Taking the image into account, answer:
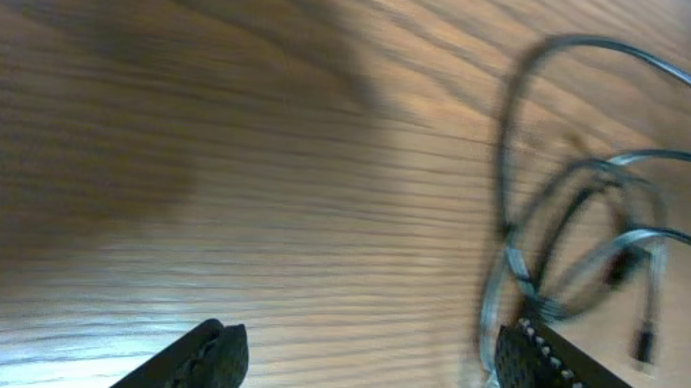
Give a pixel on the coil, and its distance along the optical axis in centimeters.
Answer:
(575, 229), 22.9 centimeters

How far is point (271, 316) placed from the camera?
14.8cm

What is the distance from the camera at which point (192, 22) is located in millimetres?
129

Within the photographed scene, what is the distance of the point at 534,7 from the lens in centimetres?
20.0

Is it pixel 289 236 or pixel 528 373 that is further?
pixel 289 236

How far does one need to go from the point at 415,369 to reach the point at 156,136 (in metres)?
0.13

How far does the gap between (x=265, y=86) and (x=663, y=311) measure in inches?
11.94

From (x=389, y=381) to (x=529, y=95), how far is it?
142 mm

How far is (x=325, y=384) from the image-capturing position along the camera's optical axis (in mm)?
160

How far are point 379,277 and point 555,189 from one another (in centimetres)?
11.1

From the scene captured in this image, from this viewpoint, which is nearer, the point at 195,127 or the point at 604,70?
the point at 195,127

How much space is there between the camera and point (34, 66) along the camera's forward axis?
0.11 metres

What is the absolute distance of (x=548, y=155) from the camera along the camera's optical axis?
213mm

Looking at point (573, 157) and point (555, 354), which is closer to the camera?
point (555, 354)

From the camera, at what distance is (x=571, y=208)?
226mm

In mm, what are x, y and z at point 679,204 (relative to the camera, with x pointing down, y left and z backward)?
(8, -228, -286)

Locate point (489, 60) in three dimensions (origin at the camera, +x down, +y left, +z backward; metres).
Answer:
(-0.058, -0.063, -0.188)

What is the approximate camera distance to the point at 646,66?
25.3cm
